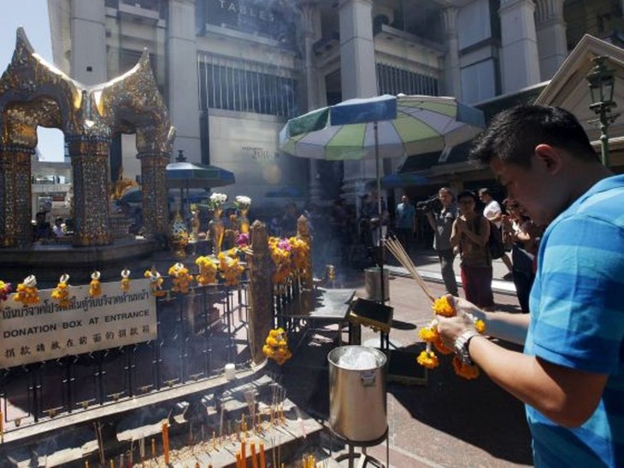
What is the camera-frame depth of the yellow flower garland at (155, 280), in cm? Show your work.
Edges: (149, 269), (163, 295)
Actual size parallel to the image plane: about 30.3 cm
Size in pixels = sqrt((163 - 149)^2 + (295 - 269)^2) = 30 px
Focal length: about 370 px
Depth = focal length * actual size / size in pixels = 370 * 30.3 / 30 = 373.7 cm
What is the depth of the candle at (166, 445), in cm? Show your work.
Edges: (165, 421), (166, 464)
Actual size parallel to the image plane: about 34.2 cm
Size in pixels = sqrt((166 - 165)^2 + (464 - 421)^2) = 43 px
Depth = focal length * actual size / size in pixels = 370 * 34.2 / 43 = 294.3 cm
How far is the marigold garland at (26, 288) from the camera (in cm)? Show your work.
Edges: (30, 275), (30, 304)
Actual size parallel to the image plane: about 24.7 cm
Size in pixels = 304 - 275 = 29 px
Depth = focal length * actual size / size in pixels = 370 * 24.7 / 29 = 315.1 cm
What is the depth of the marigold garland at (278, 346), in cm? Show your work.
Edges: (278, 328), (278, 365)
Actual size parallel to the image plane: about 36.5 cm
Size in pixels = 365 - 328 = 37 px
Depth = focal length * actual size / size in pixels = 370 * 36.5 / 37 = 365.0 cm
